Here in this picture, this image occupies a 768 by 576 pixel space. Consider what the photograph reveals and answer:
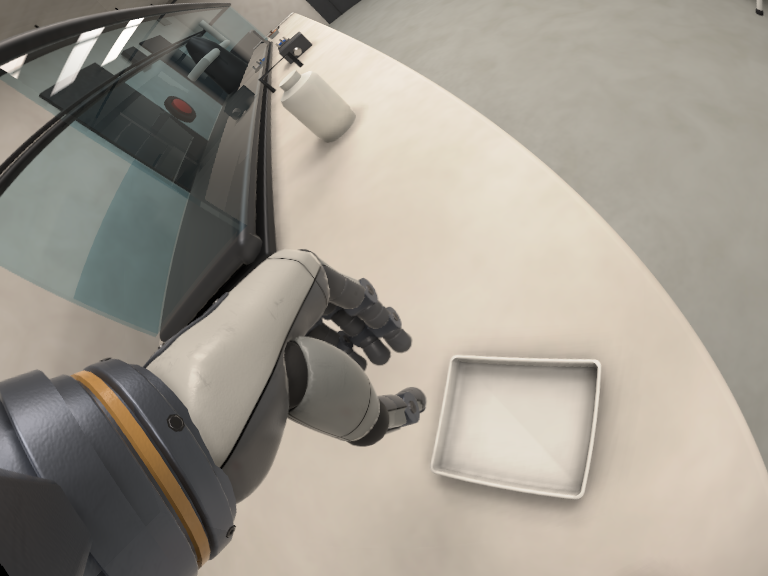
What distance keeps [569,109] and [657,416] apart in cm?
172.5

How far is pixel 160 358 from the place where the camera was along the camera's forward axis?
0.072m

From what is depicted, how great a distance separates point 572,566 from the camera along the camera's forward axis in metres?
0.199

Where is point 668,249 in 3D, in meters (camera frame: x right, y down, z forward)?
(1.048, -0.142, 0.899)

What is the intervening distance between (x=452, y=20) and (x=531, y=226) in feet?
11.202

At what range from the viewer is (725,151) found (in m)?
0.793

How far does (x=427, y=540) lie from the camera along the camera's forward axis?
0.961 ft

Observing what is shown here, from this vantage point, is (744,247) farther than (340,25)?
No

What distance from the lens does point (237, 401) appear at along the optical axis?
7.0 cm

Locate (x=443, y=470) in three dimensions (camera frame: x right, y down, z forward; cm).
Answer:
(6.2, 19.1, 30.8)

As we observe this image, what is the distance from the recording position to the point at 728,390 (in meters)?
0.179

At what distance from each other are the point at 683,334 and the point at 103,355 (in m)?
1.933

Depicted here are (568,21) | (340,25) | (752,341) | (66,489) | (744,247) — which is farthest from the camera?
(340,25)

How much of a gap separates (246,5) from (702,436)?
835.9 centimetres

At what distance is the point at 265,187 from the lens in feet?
2.734

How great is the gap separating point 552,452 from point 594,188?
51.19 inches

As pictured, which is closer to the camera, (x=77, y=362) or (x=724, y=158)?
(x=724, y=158)

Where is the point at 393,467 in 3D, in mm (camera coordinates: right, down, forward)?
(11, 215, 357)

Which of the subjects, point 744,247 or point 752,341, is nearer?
point 752,341

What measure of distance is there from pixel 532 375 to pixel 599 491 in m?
0.141

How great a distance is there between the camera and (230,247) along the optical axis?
26.24 inches

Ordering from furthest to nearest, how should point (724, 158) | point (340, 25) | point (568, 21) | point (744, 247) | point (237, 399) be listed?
point (340, 25) → point (568, 21) → point (724, 158) → point (744, 247) → point (237, 399)

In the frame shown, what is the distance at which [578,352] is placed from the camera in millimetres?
291
